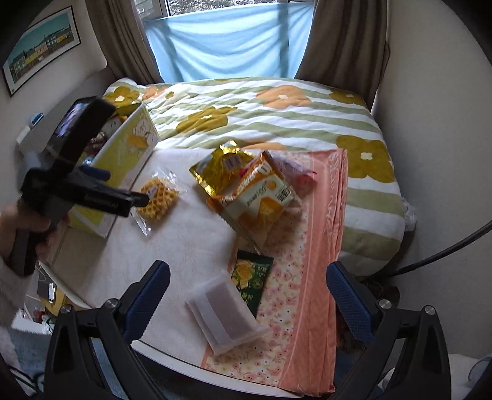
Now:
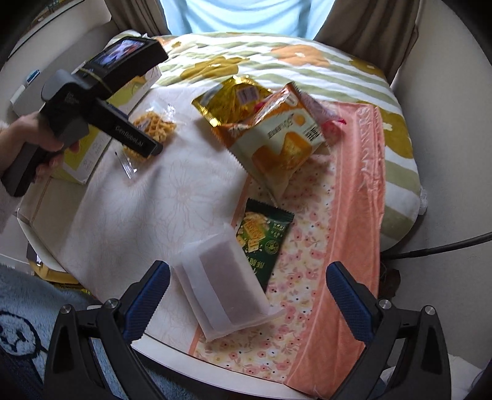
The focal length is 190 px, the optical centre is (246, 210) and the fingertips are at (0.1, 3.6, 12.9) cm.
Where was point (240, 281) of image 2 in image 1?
[235, 309]
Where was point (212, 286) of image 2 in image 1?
[215, 313]
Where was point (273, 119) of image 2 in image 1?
[250, 190]
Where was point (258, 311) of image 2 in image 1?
[250, 329]
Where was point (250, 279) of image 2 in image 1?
[242, 307]
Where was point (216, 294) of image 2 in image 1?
[218, 318]
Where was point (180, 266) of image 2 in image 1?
[192, 302]
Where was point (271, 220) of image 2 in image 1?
[256, 264]
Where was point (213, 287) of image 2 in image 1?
[216, 314]
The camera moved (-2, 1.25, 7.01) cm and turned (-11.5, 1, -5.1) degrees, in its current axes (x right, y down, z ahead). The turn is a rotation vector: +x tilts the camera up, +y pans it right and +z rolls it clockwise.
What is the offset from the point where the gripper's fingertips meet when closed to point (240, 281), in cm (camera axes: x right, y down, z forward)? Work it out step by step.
In image 1: (235, 309)
Lens distortion: too large to triangulate
Depth ~ 15.0 cm
Right of the camera ~ -0.5 cm
Down from the camera ~ 5.9 cm
Offset = (right, down, depth) - fingertips = (-0.5, 5.9, 15.0) - (0.1, 3.6, 12.9) = (-0.6, 2.3, 2.1) cm
If I closed now, would that point be between the fingertips? no
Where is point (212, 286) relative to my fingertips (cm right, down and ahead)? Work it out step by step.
In image 1: (215, 313)
Lens distortion: too large to triangulate
Depth ~ 14.9 cm
Right of the camera ~ -2.8 cm
Down from the camera ~ 6.3 cm
Offset = (right, down, depth) - fingertips = (-2.8, 6.3, 14.9) - (0.1, 3.6, 12.9) = (-2.9, 2.7, 2.0) cm
If I closed now, would that point be between the fingertips? no
